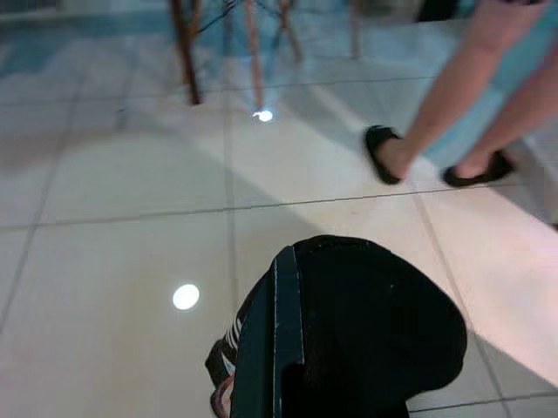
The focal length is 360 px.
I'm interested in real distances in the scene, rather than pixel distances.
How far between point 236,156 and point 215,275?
1.311 ft

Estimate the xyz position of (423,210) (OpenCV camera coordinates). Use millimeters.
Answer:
(403, 6, 1014)

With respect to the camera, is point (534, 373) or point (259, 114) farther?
point (259, 114)

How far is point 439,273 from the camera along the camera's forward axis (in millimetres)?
911

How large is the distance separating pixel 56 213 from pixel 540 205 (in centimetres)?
138.3

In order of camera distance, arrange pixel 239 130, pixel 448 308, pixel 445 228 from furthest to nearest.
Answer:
pixel 239 130 → pixel 445 228 → pixel 448 308

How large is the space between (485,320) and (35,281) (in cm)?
110.9

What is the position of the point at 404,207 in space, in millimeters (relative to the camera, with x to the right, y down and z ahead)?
(352, -1, 1019)

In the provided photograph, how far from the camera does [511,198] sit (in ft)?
3.40

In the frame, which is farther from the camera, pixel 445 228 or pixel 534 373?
pixel 445 228

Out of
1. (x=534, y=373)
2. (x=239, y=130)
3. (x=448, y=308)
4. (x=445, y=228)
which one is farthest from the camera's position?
(x=239, y=130)

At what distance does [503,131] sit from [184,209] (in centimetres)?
88.6

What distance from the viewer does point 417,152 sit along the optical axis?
0.98m

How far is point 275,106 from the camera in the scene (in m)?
1.25

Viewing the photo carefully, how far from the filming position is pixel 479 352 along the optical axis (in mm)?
812

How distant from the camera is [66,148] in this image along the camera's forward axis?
3.708 ft

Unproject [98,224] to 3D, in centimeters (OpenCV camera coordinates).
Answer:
(-50.3, 4.4, 97.6)

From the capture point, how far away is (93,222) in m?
0.98

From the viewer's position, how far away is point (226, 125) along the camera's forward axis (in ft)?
3.92

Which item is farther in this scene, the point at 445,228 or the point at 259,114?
the point at 259,114

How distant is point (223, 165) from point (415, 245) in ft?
1.97

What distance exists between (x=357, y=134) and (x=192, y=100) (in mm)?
580

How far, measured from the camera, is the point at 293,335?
7.6cm
